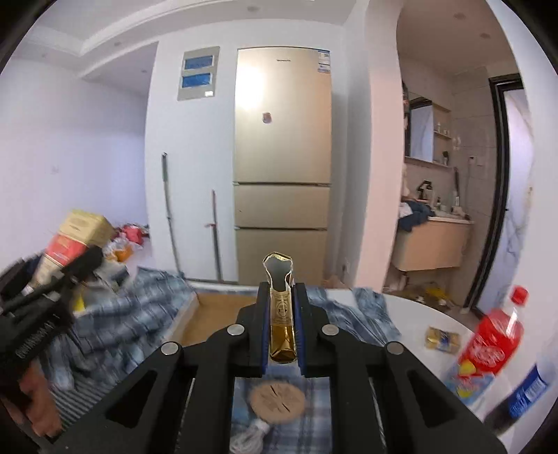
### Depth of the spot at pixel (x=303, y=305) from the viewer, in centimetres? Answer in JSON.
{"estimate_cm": 9.0}

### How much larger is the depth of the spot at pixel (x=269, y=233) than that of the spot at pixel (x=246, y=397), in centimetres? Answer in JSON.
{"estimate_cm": 94.6}

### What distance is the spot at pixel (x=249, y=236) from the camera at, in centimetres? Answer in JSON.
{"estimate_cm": 120.5}

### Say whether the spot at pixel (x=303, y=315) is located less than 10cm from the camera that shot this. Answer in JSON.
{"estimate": true}

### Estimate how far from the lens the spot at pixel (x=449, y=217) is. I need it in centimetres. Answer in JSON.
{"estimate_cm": 127.7}

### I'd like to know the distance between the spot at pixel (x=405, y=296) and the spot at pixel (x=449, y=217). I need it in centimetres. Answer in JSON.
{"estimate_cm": 83.9}

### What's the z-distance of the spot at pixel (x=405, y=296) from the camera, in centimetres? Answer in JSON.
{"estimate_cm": 169.0}

